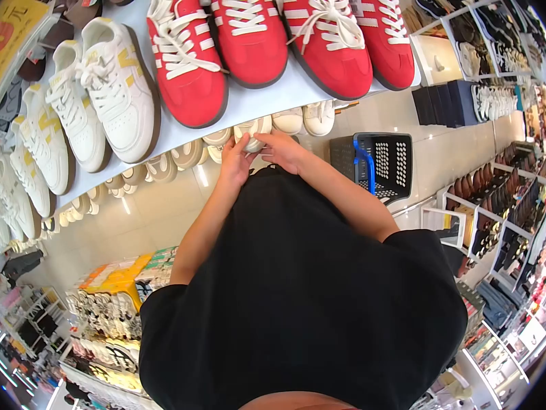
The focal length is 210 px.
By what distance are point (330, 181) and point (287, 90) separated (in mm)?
218

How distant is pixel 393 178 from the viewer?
1.20 meters

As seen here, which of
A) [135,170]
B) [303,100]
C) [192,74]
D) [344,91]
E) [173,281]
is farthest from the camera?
[135,170]

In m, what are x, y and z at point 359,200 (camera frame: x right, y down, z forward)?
(0.170, -0.007, 0.391)

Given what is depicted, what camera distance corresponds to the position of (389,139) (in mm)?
1153

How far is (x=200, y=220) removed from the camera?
46.8 centimetres

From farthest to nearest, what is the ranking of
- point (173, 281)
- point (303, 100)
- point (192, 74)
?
point (173, 281) → point (303, 100) → point (192, 74)

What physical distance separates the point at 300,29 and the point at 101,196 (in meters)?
0.76

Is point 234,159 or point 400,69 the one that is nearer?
point 400,69

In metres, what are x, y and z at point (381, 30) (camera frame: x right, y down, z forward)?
(0.145, -0.221, 0.175)

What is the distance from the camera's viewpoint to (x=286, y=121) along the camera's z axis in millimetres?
524

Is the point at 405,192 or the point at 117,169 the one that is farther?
the point at 405,192

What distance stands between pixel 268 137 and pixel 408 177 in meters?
1.01

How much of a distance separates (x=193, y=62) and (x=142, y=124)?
0.10 m

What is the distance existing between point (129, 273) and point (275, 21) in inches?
69.46

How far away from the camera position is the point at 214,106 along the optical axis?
217 millimetres

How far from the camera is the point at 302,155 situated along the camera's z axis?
17.10 inches

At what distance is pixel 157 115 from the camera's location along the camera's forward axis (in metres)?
0.24

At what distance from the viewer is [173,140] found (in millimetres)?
257

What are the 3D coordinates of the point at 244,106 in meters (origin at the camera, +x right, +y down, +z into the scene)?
(-0.036, -0.129, 0.254)

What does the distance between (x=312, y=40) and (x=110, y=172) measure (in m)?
0.35

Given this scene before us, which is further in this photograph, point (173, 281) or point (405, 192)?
point (405, 192)

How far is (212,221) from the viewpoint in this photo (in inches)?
18.26
